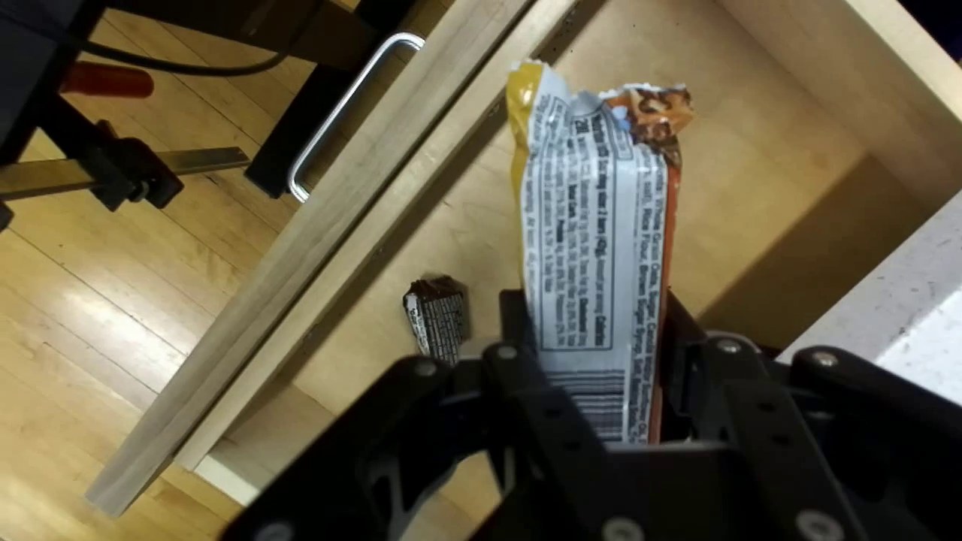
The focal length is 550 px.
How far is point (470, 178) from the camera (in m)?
0.327
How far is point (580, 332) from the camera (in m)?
0.147
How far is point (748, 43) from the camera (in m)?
0.299
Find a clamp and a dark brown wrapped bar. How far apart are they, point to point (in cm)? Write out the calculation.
Clamp: pixel (143, 173), depth: about 32.0 cm
Dark brown wrapped bar: pixel (440, 324), depth: about 33.6 cm
Difference in the image plane: about 19.3 cm
Depth difference = 33.6 - 32.0 = 1.6 cm
Straight-line distance = sqrt(difference in the image plane^2 + depth difference^2) = sqrt(19.3^2 + 1.6^2) = 19.4 cm
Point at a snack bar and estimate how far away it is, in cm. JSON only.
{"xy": [586, 210], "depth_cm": 13.5}
